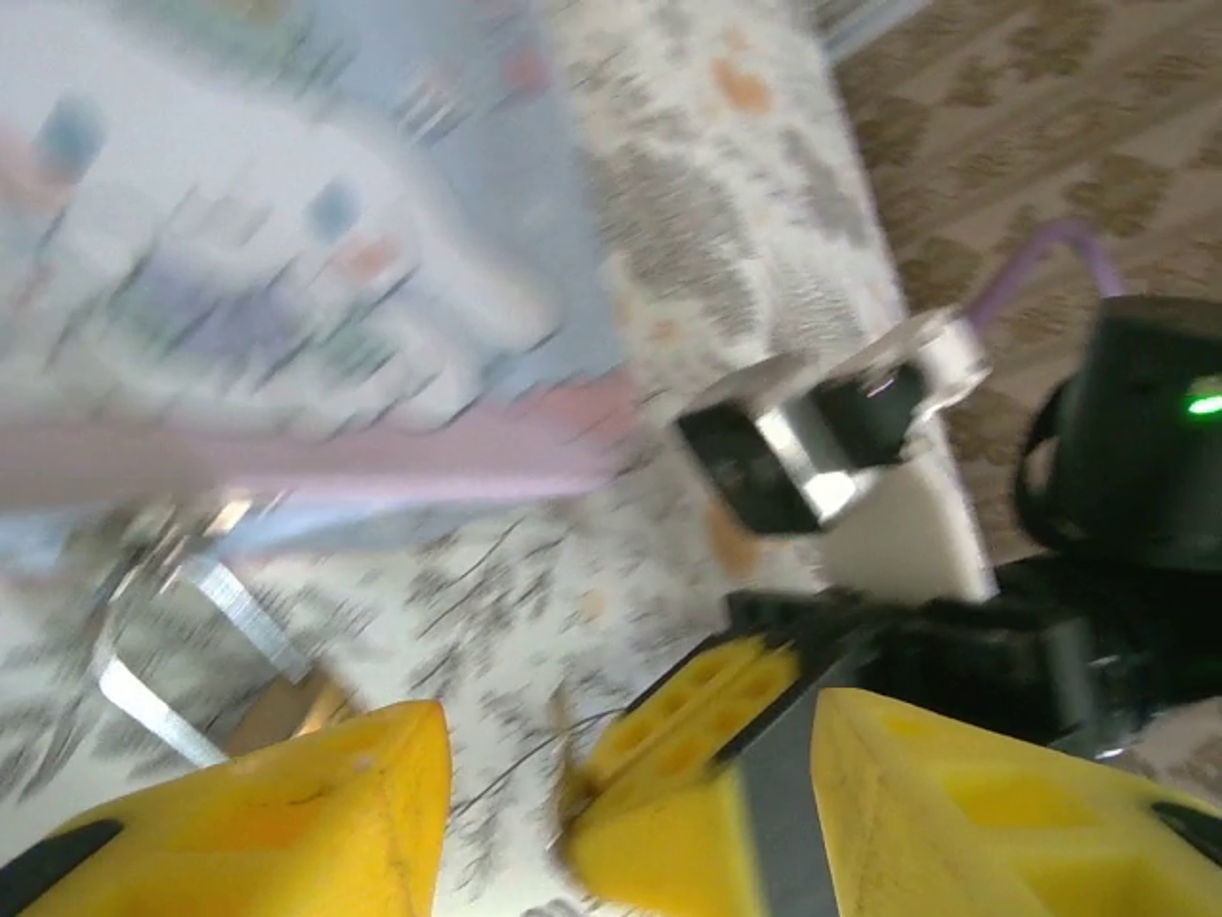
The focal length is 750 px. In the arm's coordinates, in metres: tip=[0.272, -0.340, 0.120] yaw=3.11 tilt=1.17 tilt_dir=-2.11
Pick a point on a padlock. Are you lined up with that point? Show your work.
Padlock: at (268, 709)
Spot straight below the gripper: (485, 751)
Error right in the picture ≈ -0.005 m
Error up in the picture ≈ 0.013 m
Picture right, in the arm's axes = (cos(yaw), sin(yaw)) = (cos(3.11), sin(3.11)) = (-1.000, 0.032)
Picture up, in the arm's axes = (-sin(yaw), cos(yaw)) = (-0.032, -1.000)
Move = error right × picture right + error up × picture up = -0.005 × (-1.000, 0.032) + 0.013 × (-0.032, -1.000) = (0.005, -0.013) m
New position = tip + move = (0.272, -0.340) + (0.005, -0.013) = (0.277, -0.353) m
Length of the move = √(0.005² + (-0.013)²) = 0.014 m
Lined up (within 0.02 m)? 0.014 < 0.02, so yes
